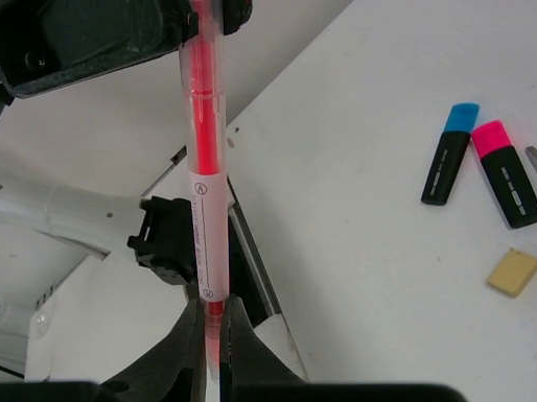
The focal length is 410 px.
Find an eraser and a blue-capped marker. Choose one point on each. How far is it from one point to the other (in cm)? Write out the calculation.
Eraser: pixel (513, 274), depth ~ 31.3 cm
Blue-capped marker: pixel (454, 140), depth ~ 38.7 cm
Difference across the image ~ 12.3 cm
Depth difference = 38.7 - 31.3 = 7.4 cm
Straight-line distance = sqrt(difference across the image**2 + depth difference**2) = sqrt(12.3**2 + 7.4**2) = 14.4 cm
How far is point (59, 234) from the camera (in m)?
0.45
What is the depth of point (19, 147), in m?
0.69
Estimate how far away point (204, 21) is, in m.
0.08
